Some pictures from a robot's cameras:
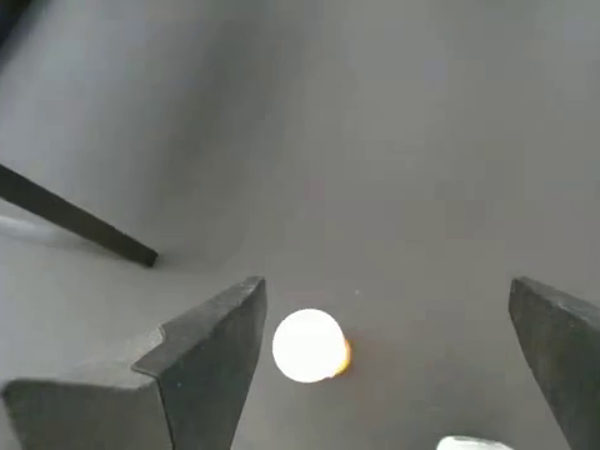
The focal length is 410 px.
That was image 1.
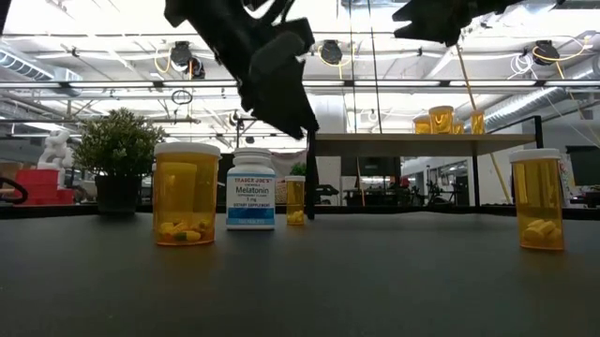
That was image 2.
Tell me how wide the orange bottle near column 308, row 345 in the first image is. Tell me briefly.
It measures about 2.8 cm.
